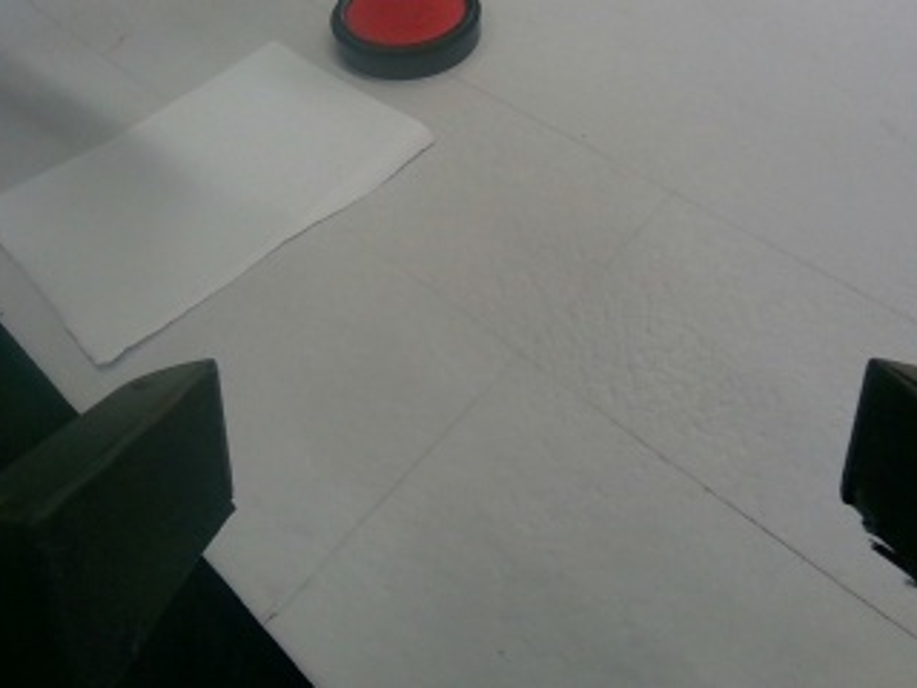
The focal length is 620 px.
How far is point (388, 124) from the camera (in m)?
0.262
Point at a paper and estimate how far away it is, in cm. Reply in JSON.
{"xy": [141, 222], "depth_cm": 24.1}
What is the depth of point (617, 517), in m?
0.175
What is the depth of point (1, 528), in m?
0.053
